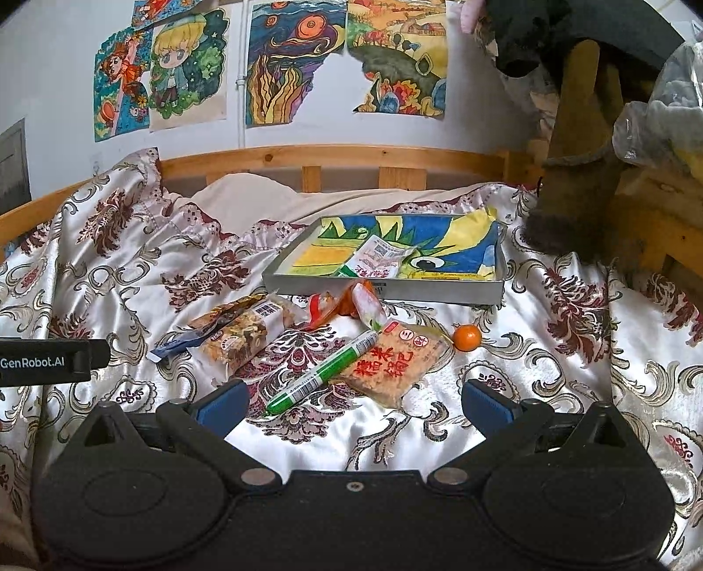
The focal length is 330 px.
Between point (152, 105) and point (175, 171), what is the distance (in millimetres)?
252

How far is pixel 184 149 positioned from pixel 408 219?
66.9cm

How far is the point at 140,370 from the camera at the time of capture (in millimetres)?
325

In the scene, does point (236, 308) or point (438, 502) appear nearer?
point (438, 502)

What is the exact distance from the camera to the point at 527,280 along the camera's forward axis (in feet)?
1.437

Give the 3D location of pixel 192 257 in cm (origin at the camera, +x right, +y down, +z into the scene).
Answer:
(-31.5, -9.0, 57.7)

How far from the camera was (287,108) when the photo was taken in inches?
29.16

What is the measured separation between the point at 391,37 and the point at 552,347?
81.3 centimetres

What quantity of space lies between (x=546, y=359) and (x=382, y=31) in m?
0.840

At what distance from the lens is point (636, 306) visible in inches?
11.15

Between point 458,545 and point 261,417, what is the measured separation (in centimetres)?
28.2

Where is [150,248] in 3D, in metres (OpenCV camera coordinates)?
(-0.396, -0.106, 0.542)

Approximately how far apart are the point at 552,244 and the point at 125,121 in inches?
45.39

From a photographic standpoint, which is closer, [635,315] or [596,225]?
[635,315]

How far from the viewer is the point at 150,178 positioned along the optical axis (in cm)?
64.7

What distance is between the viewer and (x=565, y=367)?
0.310 m

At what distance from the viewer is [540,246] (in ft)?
1.476

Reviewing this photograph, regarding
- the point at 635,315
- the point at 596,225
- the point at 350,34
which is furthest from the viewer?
the point at 350,34

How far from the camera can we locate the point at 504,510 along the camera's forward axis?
0.044 m

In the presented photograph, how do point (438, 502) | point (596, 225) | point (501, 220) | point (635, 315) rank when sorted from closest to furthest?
point (438, 502)
point (635, 315)
point (596, 225)
point (501, 220)

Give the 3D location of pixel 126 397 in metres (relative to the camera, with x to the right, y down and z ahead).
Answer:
(-0.241, 0.099, 0.274)

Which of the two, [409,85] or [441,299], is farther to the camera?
[409,85]

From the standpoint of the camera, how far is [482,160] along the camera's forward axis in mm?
744
